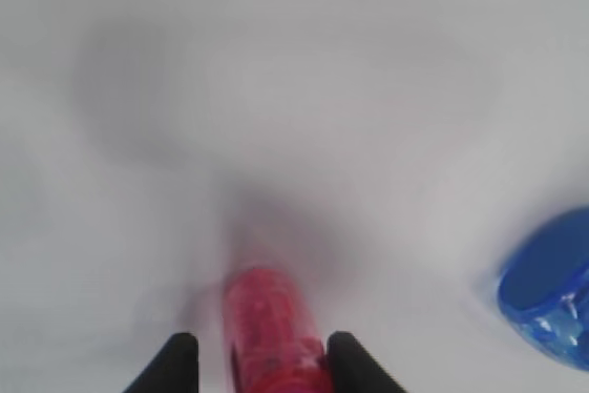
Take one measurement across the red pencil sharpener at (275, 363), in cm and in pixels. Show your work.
Physical span ≈ 1.9 cm
Edges: (231, 371), (324, 356)
Apparent span = √((324 - 231)² + (371 - 356)²) = 94 px
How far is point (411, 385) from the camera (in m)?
0.148
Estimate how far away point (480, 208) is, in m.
0.128
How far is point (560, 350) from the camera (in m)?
0.132
